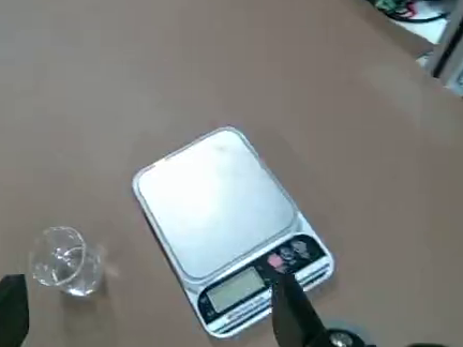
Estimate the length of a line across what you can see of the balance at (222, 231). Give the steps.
True span ≈ 14.5 cm
Edge pixels: (170, 262), (288, 193)
Apparent span = √((288 - 170)² + (262 - 193)²) = 137 px
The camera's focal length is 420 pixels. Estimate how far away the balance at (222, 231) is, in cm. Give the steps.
Depth = focal length · true span / apparent span = 420 · 14.5 / 137 = 44.5 cm
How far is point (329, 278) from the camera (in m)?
0.43
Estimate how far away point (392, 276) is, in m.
0.42
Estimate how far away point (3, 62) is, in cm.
67.5
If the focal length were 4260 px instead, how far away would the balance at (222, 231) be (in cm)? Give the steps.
Depth = focal length · true span / apparent span = 4260 · 14.5 / 137 = 450.9 cm
